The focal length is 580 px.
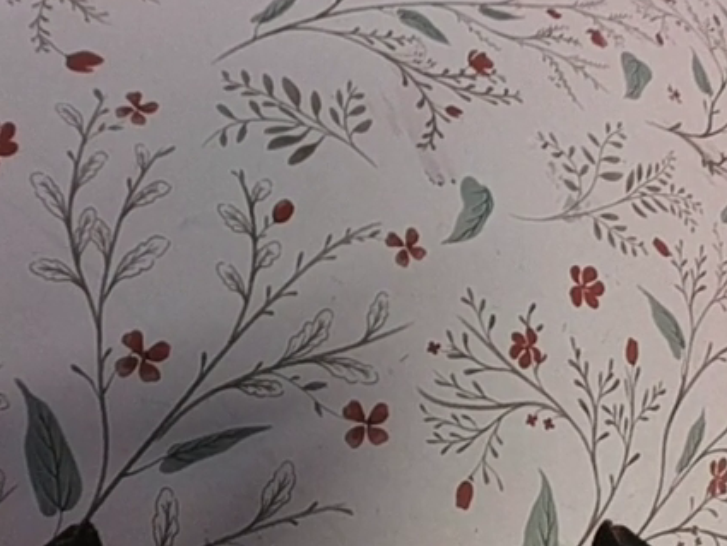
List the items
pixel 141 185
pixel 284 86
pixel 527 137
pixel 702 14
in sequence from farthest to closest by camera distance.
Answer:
pixel 702 14 → pixel 527 137 → pixel 284 86 → pixel 141 185

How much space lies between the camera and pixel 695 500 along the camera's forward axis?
181 mm

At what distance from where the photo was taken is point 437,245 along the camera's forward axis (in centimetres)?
18.0

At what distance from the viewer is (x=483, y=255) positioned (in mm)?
184

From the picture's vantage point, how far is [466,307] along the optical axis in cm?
17.6

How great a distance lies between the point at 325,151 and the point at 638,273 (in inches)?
4.90

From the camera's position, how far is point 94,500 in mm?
127

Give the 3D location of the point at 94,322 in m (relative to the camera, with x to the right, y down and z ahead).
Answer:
(-0.070, 0.013, 0.141)

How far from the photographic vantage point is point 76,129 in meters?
0.155

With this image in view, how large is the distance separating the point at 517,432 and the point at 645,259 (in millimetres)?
91

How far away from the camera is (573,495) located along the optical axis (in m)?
0.167

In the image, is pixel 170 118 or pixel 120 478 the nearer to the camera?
pixel 120 478

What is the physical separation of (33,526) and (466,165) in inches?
6.69

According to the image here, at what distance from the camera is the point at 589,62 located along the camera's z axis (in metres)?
0.236

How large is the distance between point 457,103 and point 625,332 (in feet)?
0.333

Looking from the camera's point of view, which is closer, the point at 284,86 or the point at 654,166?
the point at 284,86

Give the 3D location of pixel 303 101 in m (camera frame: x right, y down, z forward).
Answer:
(-0.019, -0.055, 0.181)

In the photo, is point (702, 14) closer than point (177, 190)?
No

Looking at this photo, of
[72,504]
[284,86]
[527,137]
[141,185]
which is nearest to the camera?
[72,504]

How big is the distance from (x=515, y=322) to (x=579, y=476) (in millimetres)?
54

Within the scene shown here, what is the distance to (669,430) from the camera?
18.7cm

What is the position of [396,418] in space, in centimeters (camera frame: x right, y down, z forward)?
(0.9, 4.0, 15.8)

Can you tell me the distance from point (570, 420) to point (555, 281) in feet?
0.153
